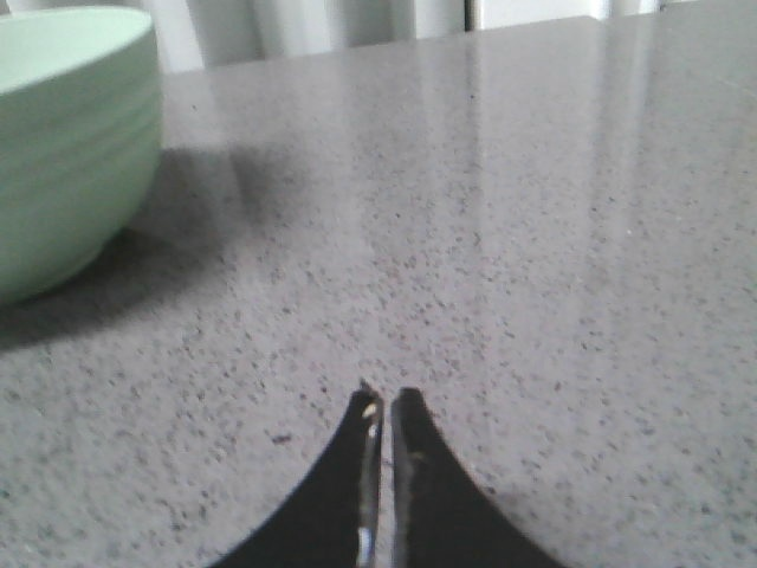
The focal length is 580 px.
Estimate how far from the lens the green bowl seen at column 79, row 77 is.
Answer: 20.4 cm
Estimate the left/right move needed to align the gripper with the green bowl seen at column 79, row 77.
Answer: left: 10.5 cm
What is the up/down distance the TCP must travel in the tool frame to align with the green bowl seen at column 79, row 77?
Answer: up: 6.3 cm
